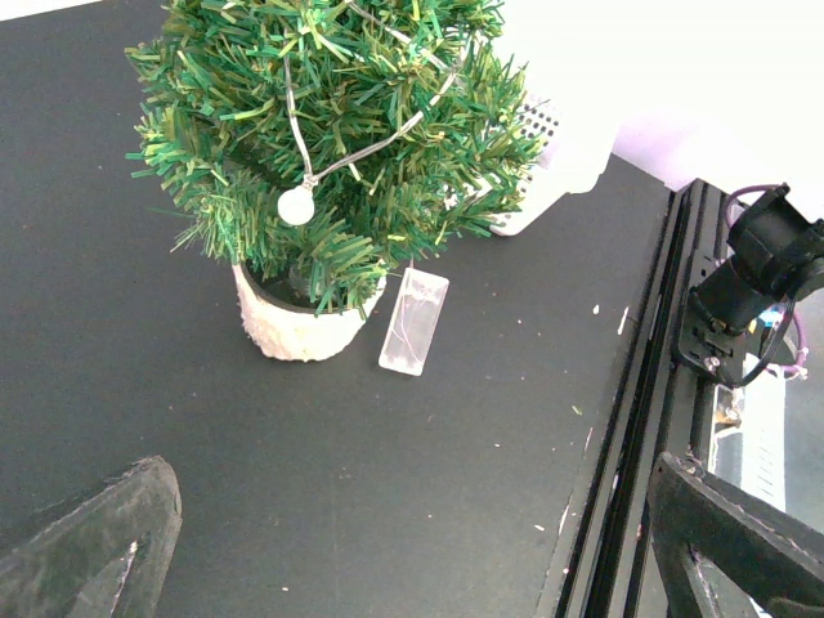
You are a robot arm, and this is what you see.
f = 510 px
Question: Okay so which is closer to the fingers, the tree at pixel 365,65 or the white pot at pixel 287,334? Format: JSON
Answer: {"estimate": "tree"}

Question: Forward gap along the tool axis between gripper tips and the white ball at pixel 296,205 in inches? A rough figure will do. Format: JSON
Answer: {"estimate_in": 5}

Question: Is the white ball at pixel 296,205 left or right of the robot hand? Format: JSON
Answer: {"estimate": "left"}

Question: up/down in my cam frame to face the white ball at pixel 296,205
Format: JSON
Answer: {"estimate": "up"}

